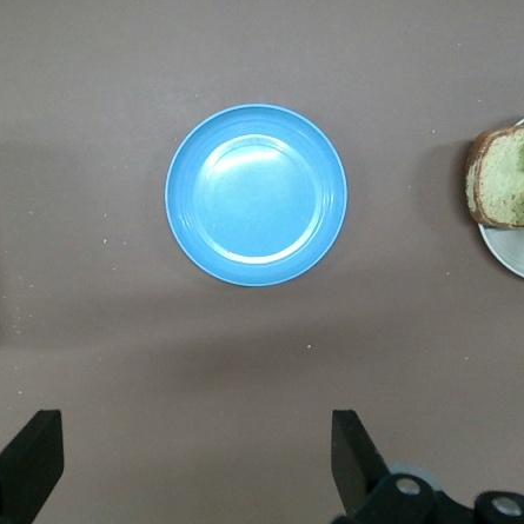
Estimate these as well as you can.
Q1. Looking at the blue plate at pixel column 256, row 183, how wide is it? A rough figure will do.
A1. About 8 inches, judging by the image.

Q2. Tell me the distance from the viewpoint to the blue plate at pixel column 256, row 183. A rough figure will do.
A2. It's roughly 20 inches from the lens.

